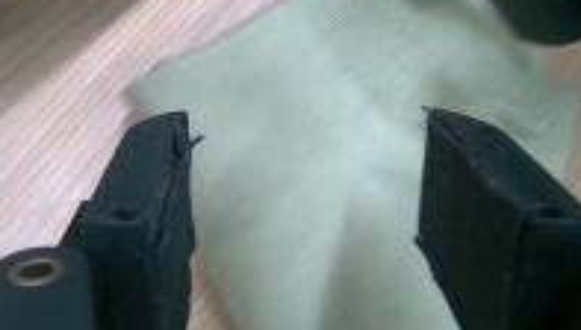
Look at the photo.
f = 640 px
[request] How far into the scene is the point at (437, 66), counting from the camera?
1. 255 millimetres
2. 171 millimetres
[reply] 2
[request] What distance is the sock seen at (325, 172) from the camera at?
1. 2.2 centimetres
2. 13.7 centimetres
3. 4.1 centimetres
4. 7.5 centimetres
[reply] 2
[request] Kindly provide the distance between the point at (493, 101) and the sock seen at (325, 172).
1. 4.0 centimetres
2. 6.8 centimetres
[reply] 2
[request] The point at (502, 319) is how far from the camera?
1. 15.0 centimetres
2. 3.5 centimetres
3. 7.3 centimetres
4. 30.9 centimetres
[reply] 3
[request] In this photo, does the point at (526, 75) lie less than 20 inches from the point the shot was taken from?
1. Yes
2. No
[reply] 1
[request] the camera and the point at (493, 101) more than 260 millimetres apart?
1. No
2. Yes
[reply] 1
